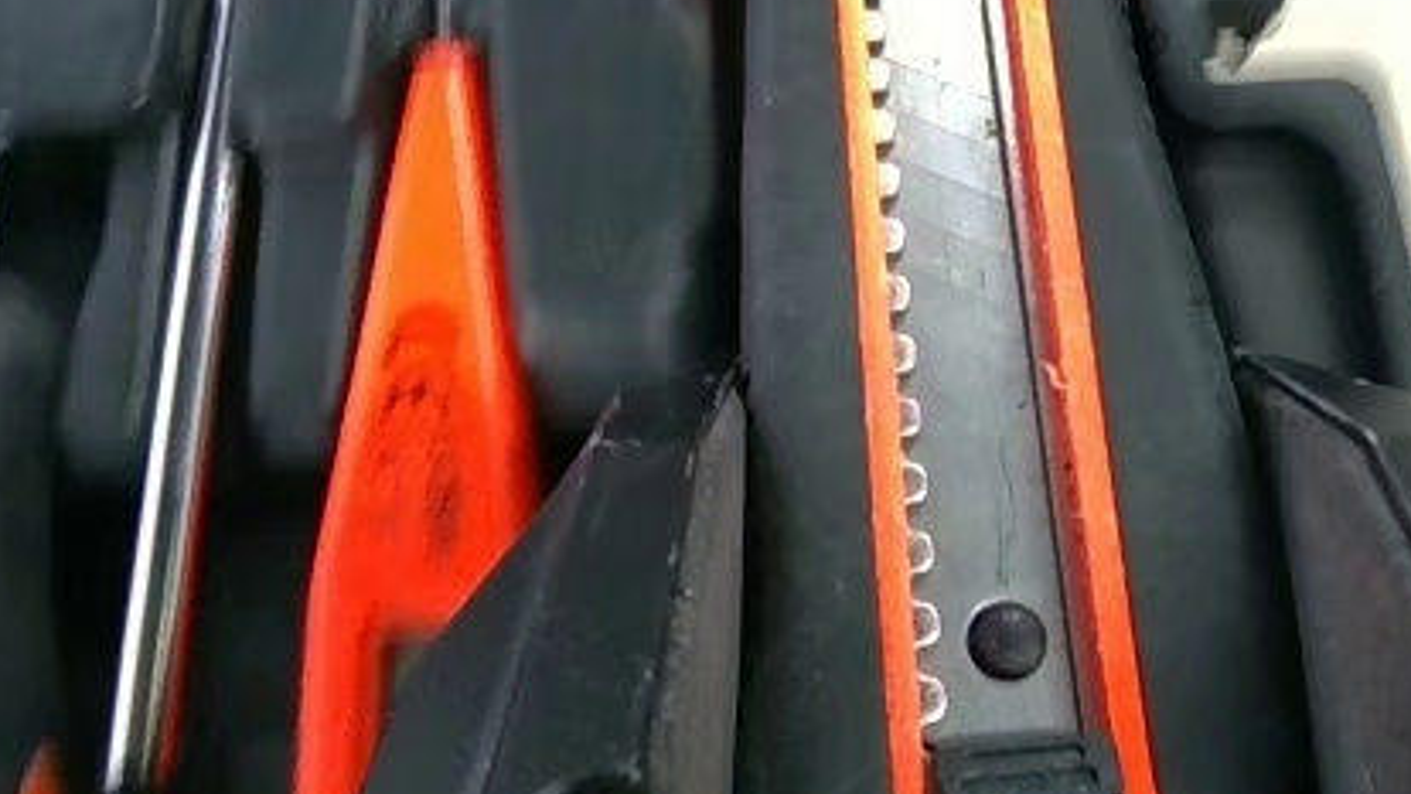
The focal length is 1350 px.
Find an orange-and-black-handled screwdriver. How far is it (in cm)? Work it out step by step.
Location: (434, 489)
Opposite edges: (345, 414), (533, 449)
Apparent span = sqrt((533 - 345)^2 + (449 - 414)^2) = 191 px
Physical span: about 1.5 cm
Distance = focal length * physical span / apparent span = 1350 * 1.5 / 191 = 10.6 cm
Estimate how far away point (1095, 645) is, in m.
0.085
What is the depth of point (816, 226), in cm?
9.6
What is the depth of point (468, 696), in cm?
6.2
